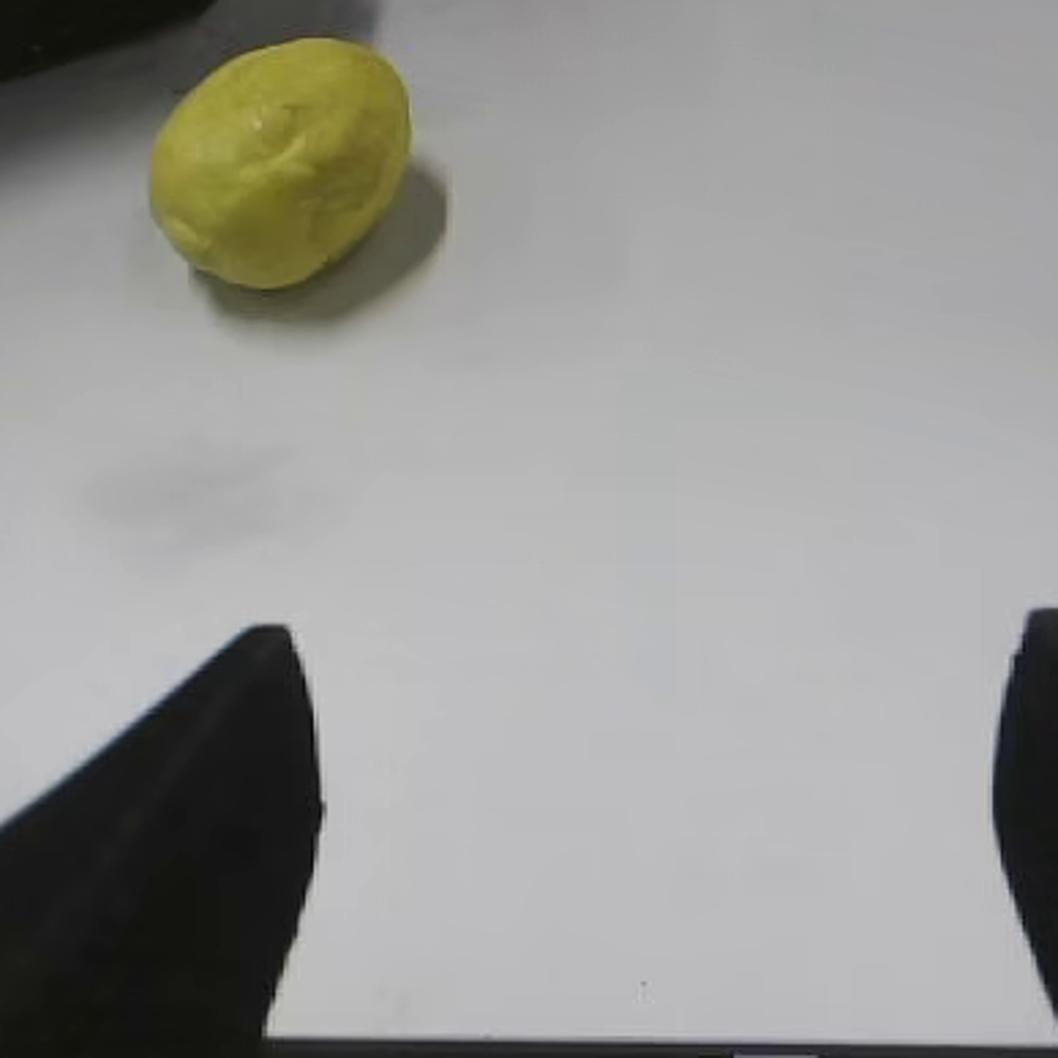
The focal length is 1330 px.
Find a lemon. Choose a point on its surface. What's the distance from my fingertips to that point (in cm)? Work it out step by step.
Where the fingertips would meet: at (669, 732), depth: about 12.1 cm
Lemon: at (282, 159), depth: about 40.3 cm
Ahead = object depth - fingertip depth = 40.3 - 12.1 = 28.2 cm
Right of the fingertips: about -11.9 cm
Down from the fingertips: about -11.3 cm
Total distance = sqrt(ahead^2 + right^2 + down^2) = sqrt(28.2^2 + (-11.9)^2 + (-11.3)^2) = 32.6 cm
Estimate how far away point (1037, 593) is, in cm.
37.5
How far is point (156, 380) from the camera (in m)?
0.421
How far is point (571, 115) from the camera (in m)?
0.496
